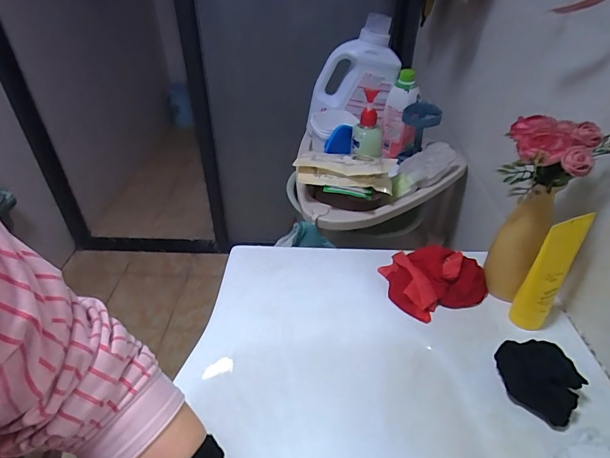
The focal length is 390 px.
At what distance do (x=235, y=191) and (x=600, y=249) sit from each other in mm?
1691

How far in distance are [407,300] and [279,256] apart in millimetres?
197

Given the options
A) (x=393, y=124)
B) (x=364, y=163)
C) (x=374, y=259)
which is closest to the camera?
(x=374, y=259)

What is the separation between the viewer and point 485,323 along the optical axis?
1.624 ft

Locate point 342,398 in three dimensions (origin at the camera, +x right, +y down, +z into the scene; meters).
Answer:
(0.044, 0.197, 0.457)

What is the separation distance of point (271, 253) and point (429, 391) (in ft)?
0.94

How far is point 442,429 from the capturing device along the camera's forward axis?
41.6 cm

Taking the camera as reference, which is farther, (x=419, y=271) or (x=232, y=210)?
(x=232, y=210)

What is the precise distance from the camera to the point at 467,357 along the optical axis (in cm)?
45.9

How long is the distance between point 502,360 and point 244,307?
0.31 metres

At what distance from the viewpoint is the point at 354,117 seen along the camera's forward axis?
88.2cm

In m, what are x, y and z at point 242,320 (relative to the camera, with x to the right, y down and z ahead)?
(-0.081, 0.119, 0.506)

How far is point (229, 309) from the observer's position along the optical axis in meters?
0.52

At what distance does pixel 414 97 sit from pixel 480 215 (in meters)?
0.29

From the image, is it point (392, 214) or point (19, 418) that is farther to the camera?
point (392, 214)

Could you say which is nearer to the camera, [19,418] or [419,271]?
[19,418]

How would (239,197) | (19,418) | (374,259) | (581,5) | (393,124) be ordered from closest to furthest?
(19,418)
(581,5)
(374,259)
(393,124)
(239,197)

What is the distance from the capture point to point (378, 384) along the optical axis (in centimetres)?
46.0

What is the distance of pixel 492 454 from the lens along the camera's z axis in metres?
0.38

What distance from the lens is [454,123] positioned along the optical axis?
0.94 meters

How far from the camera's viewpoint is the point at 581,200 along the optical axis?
1.559 ft

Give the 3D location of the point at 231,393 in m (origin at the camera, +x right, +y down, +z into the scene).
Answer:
(-0.085, 0.190, 0.449)

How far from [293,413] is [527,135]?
394mm
